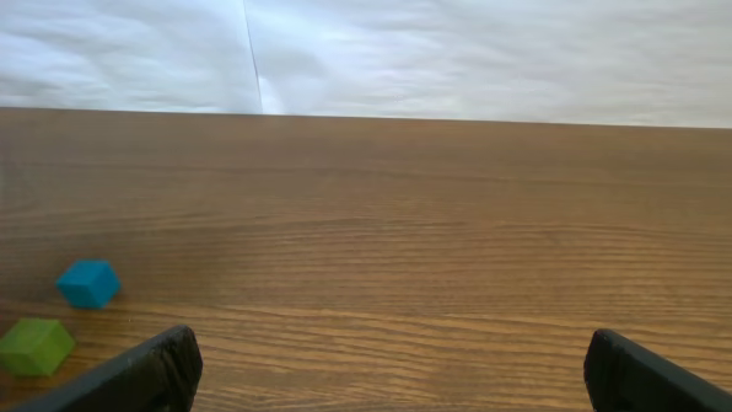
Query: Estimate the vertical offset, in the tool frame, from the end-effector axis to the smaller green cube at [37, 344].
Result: Move 11.6 cm down.
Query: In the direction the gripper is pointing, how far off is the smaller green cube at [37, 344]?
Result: 11.3 cm.
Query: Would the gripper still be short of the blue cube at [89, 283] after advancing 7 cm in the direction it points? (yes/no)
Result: yes
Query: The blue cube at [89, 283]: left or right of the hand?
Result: Left.
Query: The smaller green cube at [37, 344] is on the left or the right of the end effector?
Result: It's left for the smaller green cube at [37, 344].
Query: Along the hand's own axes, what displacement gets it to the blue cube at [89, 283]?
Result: Go 23.2 cm left, 10.8 cm down and 16.8 cm forward.
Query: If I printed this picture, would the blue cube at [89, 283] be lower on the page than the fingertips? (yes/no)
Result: No.
